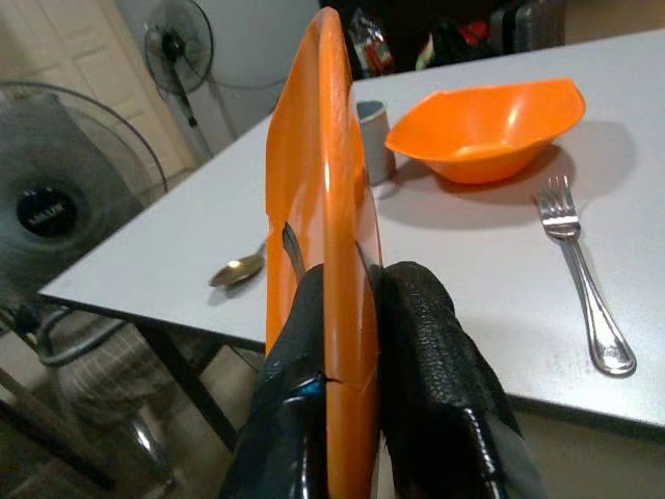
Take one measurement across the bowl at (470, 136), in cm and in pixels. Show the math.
True size ≈ 16.3 cm
Edges: (387, 145), (574, 125)
Size in the image = √((574 − 387)² + (145 − 125)²) = 188 px
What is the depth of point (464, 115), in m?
0.469
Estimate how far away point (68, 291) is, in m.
0.508
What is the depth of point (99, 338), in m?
0.865
